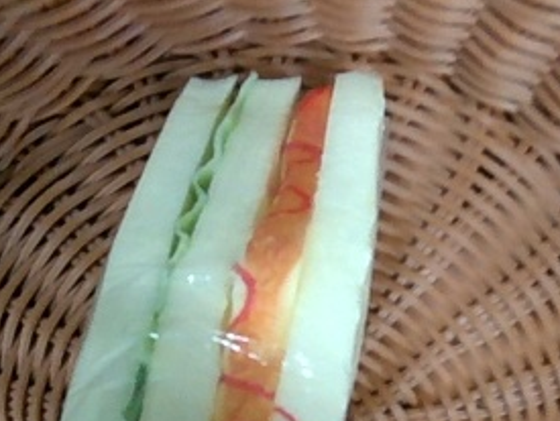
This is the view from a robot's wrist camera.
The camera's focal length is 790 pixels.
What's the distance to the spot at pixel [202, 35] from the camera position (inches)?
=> Roughly 7.8 in from the viewpoint.
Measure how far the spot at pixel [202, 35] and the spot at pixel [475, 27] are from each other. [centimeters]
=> Somewhere around 6.5 cm.
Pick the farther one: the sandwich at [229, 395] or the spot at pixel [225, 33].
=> the spot at pixel [225, 33]
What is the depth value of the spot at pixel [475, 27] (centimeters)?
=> It's roughly 18.2 cm from the lens.
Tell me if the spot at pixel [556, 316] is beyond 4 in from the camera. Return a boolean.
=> true
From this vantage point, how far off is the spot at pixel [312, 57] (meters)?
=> Its depth is about 0.204 m.
